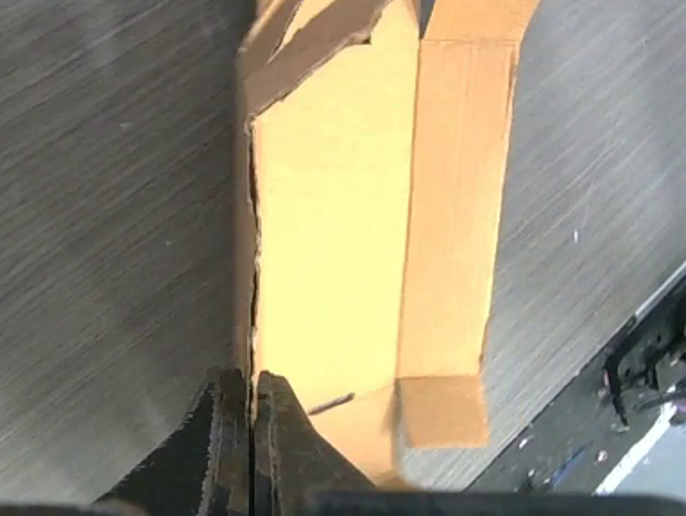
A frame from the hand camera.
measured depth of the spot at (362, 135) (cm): 33.1
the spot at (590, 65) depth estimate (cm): 43.6
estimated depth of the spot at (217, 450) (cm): 9.3
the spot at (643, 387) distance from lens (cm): 54.0
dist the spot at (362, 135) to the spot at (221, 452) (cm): 25.4
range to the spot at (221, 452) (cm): 9.3
